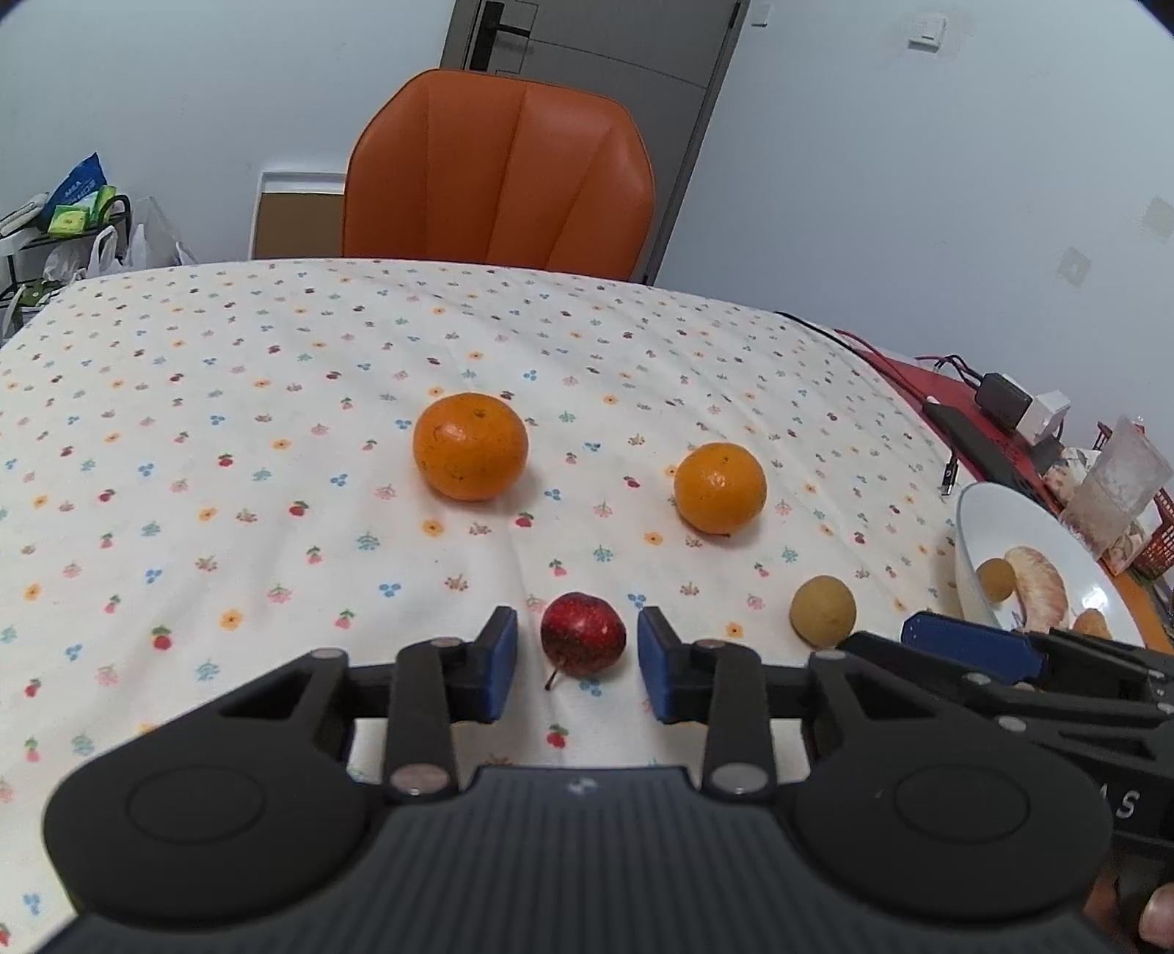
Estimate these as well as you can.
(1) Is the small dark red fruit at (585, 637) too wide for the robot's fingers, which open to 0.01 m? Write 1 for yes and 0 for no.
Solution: 1
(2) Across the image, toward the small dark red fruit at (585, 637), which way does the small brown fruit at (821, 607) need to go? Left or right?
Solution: left
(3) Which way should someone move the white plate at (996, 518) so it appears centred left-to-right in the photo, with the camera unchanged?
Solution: left
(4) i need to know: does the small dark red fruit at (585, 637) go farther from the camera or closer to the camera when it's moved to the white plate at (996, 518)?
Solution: farther
